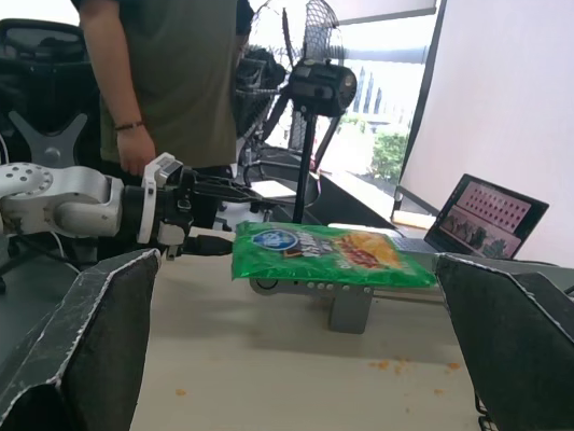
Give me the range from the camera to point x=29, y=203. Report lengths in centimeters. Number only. 35.6
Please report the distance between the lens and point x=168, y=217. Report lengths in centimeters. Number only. 42.0
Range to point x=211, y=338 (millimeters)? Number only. 422
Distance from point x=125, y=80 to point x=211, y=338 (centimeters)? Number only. 67.8
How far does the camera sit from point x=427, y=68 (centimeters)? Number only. 130.7
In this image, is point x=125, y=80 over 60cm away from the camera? Yes
